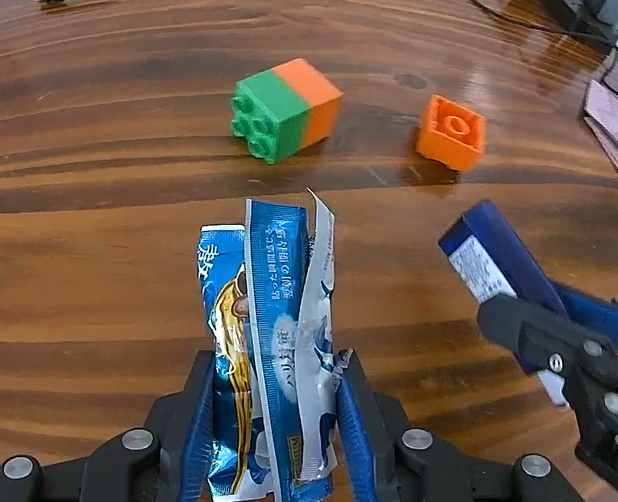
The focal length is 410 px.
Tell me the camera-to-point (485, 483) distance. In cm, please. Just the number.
6.8
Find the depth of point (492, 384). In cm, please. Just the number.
16.6
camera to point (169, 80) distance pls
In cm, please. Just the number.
20.6
